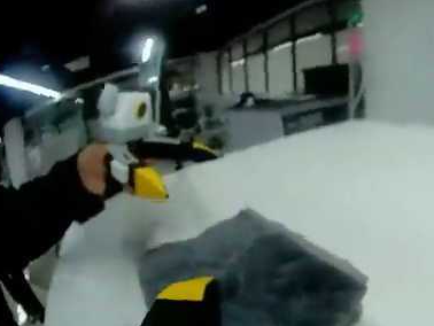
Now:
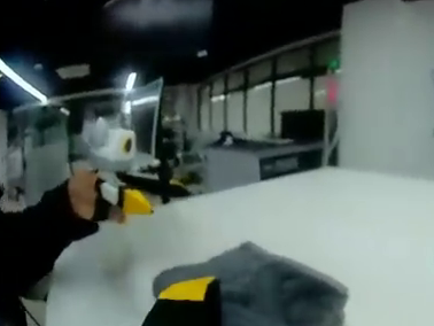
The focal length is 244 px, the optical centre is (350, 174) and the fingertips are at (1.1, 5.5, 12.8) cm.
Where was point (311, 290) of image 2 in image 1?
[324, 281]
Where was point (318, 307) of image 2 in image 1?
[330, 305]
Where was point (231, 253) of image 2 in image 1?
[237, 224]
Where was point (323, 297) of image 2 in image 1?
[337, 292]
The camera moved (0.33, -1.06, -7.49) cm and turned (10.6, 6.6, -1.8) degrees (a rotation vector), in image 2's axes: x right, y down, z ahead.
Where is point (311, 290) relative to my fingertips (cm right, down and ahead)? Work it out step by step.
In image 1: (324, 281)
Lens distortion: too large to triangulate
Depth by eye ≈ 22.1 cm
Right of the camera ≈ -3.8 cm
Down from the camera ≈ 11.5 cm
Offset = (right, down, depth) − fingertips = (-3.8, 11.5, 22.1) − (1.1, 5.5, 12.8) = (-4.9, 6.0, 9.3) cm
Would the fingertips close on that exact spot? no
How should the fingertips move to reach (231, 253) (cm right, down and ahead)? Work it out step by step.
In image 1: (237, 224)
Lens distortion: too large to triangulate
Depth by eye ≈ 28.1 cm
Right of the camera ≈ -15.6 cm
Down from the camera ≈ 10.3 cm
Offset = (right, down, depth) − fingertips = (-15.6, 10.3, 28.1) − (1.1, 5.5, 12.8) = (-16.7, 4.8, 15.3) cm
Would the fingertips close on that exact spot? no
